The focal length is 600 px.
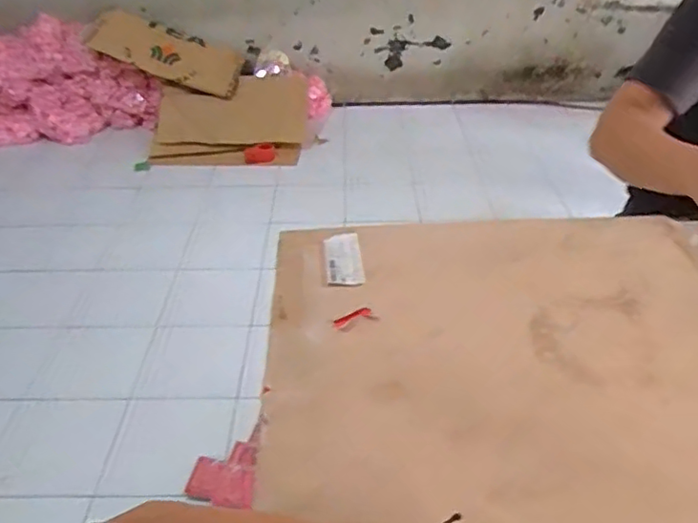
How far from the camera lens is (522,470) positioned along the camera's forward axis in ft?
1.471

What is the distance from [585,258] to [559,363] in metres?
0.177

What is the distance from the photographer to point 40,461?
1738 millimetres

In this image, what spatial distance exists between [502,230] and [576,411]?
280 millimetres

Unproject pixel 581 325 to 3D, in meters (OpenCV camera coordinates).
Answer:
(0.218, 0.061, 0.571)

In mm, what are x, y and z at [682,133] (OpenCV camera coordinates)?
(533, -205, 973)

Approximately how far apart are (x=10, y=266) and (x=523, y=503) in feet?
8.382

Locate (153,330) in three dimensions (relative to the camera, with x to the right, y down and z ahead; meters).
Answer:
(-0.643, 0.227, 1.979)

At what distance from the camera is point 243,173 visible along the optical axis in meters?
2.697

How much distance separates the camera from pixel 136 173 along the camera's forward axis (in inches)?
108.26

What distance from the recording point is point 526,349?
54.3 cm

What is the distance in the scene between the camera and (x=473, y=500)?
0.431 meters

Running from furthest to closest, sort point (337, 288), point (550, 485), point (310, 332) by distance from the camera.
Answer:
point (337, 288) → point (310, 332) → point (550, 485)

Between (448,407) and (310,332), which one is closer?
(448,407)

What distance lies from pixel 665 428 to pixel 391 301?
0.257 metres

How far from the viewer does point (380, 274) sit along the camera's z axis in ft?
2.122

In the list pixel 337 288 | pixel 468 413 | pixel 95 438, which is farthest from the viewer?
pixel 95 438

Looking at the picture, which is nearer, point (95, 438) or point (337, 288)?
point (337, 288)

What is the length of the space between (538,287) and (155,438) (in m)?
1.413

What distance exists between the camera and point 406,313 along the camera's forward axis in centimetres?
58.6

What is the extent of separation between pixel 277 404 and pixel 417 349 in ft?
0.449

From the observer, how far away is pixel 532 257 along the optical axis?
2.172 feet
